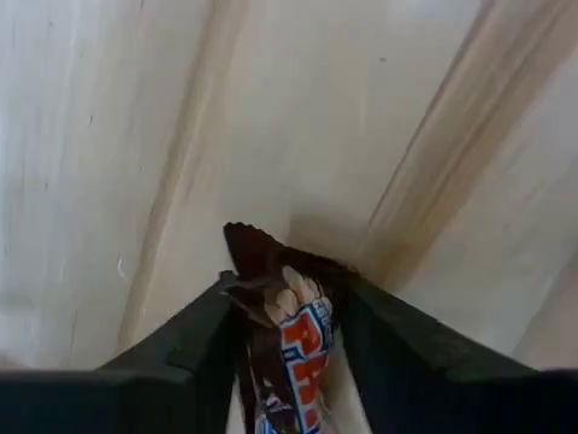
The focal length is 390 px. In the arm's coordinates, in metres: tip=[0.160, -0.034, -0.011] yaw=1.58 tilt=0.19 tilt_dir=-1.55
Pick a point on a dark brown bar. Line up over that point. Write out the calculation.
Dark brown bar: at (281, 344)
Spot straight below the gripper: (291, 288)
Error right in the picture ≈ 0.000 m
Error up in the picture ≈ -0.001 m
Picture right, in the arm's axes = (cos(yaw), sin(yaw)) = (cos(1.58), sin(1.58)) = (-0.009, 1.000)
Picture up, in the arm's axes = (-sin(yaw), cos(yaw)) = (-1.000, -0.009)
Move = error right * picture right + error up * picture up = 0.000 * (-0.009, 1.000) + (-0.001) * (-1.000, -0.009) = (0.001, 0.000) m
Goal = tip + move = (0.160, -0.034) + (0.001, 0.000) = (0.161, -0.034) m
Length of the move = sqrt(0.001^2 + 0.000^2) = 0.001 m
Lined up before moving (within 0.02 m)? 0.001 < 0.02, so yes
